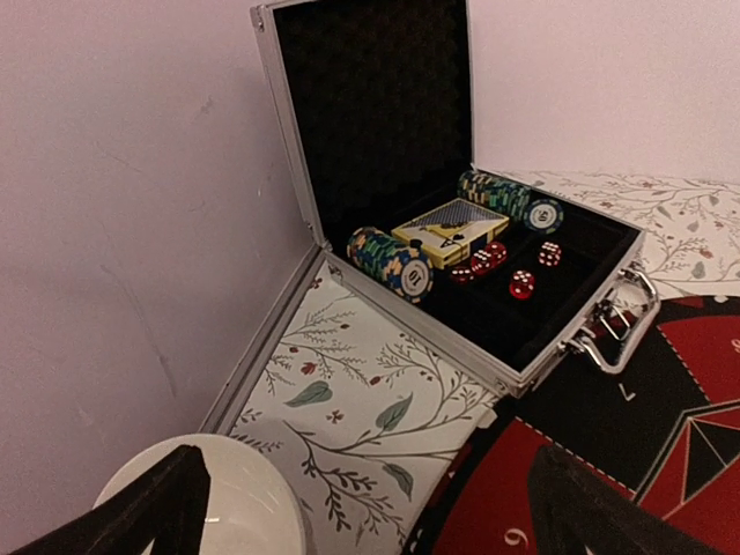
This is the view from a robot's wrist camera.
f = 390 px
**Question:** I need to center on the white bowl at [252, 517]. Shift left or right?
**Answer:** left

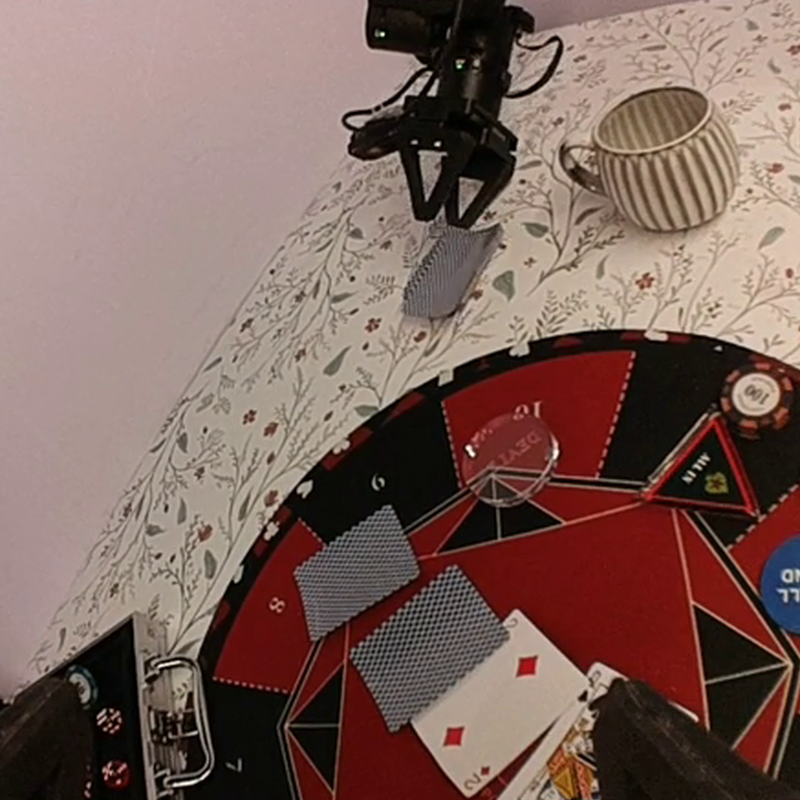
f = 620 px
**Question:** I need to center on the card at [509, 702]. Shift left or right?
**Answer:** right

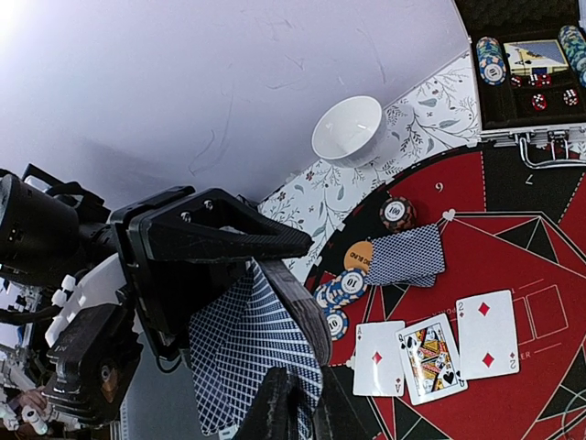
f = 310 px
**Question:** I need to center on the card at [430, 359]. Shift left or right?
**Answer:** right

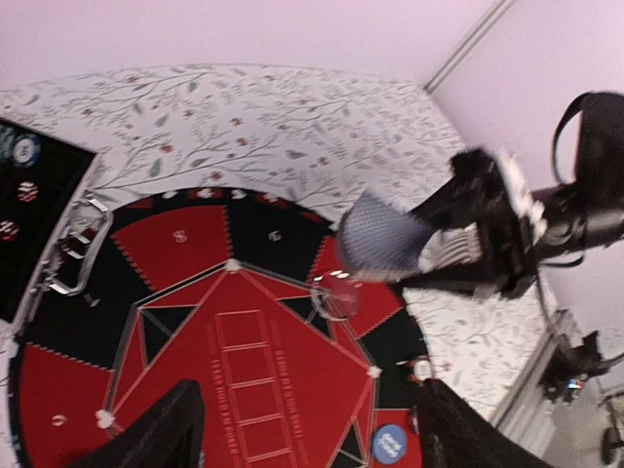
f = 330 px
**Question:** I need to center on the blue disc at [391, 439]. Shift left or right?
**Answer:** right

